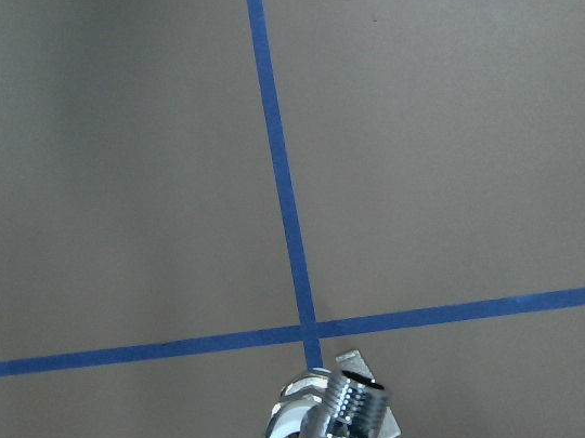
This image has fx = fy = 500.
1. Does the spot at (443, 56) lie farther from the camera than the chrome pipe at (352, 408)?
yes
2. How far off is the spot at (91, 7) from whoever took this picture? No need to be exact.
343 mm
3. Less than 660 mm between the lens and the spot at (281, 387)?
yes
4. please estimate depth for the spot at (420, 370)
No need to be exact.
297 mm
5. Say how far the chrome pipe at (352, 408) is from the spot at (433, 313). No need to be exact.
162 mm
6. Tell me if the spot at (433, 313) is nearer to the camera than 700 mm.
yes
